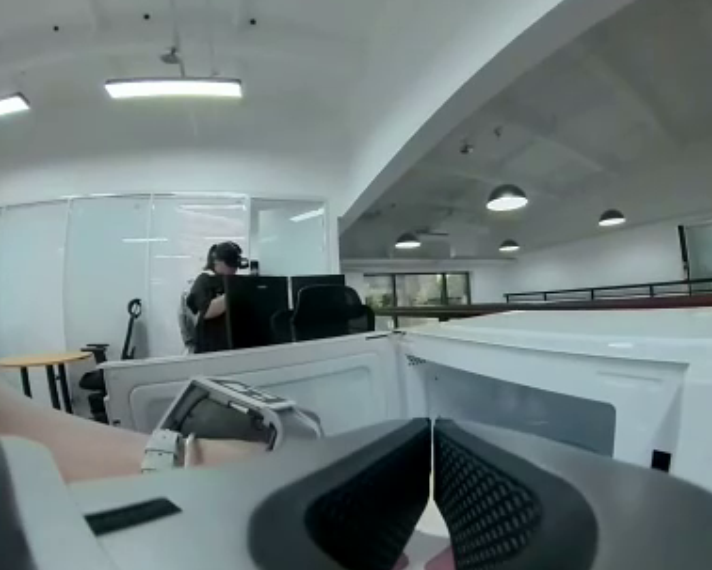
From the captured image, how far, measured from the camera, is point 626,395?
0.110m

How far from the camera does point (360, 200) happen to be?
2.980 meters

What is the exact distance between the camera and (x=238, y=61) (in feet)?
8.574

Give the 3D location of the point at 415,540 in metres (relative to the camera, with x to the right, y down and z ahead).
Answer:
(0.051, 0.312, 0.271)

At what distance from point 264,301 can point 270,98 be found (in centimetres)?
288.2

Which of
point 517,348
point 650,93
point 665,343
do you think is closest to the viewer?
point 665,343

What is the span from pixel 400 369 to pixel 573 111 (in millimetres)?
4219

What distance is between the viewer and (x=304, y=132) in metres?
3.455

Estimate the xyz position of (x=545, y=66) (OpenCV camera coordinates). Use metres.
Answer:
(1.811, -2.358, 2.085)

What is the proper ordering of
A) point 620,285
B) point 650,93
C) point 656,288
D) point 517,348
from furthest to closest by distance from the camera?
point 620,285, point 656,288, point 650,93, point 517,348

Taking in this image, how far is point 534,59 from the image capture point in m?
0.920

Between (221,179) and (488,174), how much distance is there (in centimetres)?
413.6

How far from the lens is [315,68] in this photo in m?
2.786

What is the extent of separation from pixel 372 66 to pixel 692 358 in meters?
3.361

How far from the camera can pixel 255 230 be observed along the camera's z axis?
3402 mm

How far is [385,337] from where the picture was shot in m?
0.376

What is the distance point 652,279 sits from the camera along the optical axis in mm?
3433

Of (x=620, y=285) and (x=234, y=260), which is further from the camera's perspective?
(x=620, y=285)

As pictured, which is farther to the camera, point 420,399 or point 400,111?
point 400,111

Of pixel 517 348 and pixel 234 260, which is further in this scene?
pixel 234 260

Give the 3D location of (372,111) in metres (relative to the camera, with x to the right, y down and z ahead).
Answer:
(0.085, -1.723, 2.615)

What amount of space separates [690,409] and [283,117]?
409.8cm

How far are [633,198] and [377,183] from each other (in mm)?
5061
